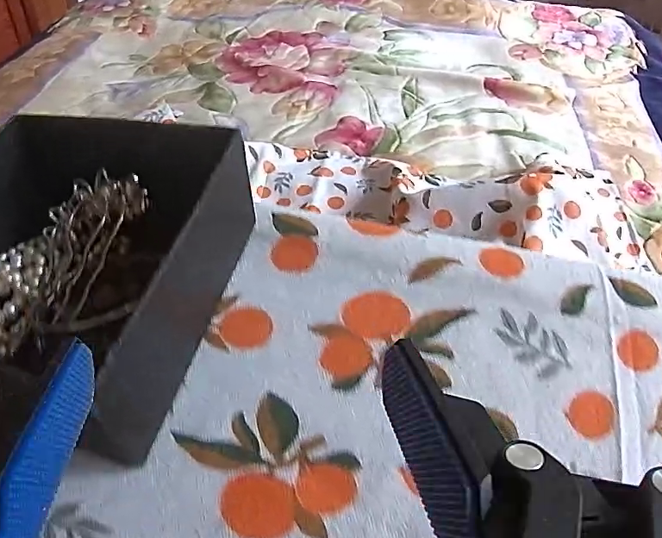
The z-distance from the camera to the box seen at (189, 256) is 177 mm.
The box seen at (189, 256) lies at a distance from the cloth seen at (505, 408) of about 128 mm.
The depth of the cloth seen at (505, 408) is 188 mm.
Measured from the camera, pixel (21, 1) is 1052 mm away.
